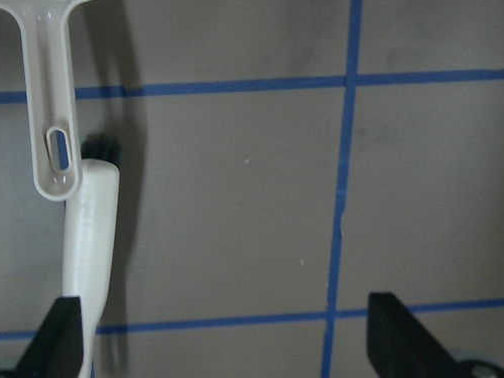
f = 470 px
displacement to the handle at (43, 24), fingertip origin, gripper axes
[A] 0.106 m to the right, 0.115 m up and 0.151 m forward
[B] 0.106 m to the left, 0.115 m up and 0.151 m forward
[C] 0.106 m to the right, 0.115 m down and 0.151 m forward
[D] 0.106 m to the left, 0.115 m down and 0.151 m forward
B
